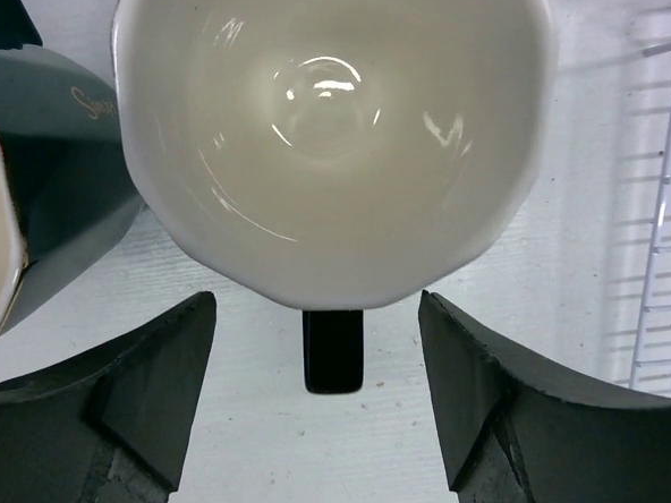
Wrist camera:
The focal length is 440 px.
What is the range offset of pixel <280, 309> behind pixel <116, 427>? Reply in plain English. -> It's 125 mm farther away.
How far is it from pixel <526, 129> over to pixel <621, 264>? Reply in plain English. -> About 169 mm, straight-line.
Find the depth of pixel <612, 238>. Reply in plain English. -> Estimated at 211 mm.
ok so pixel <621, 264> and pixel <96, 107>, which one is further away from the camera in this shot
Reply in plain English. -> Pixel <621, 264> is the farther one.
Using depth, how far is pixel <96, 107> from pixel <116, 427>? Reply in plain English. -> Close to 93 mm.
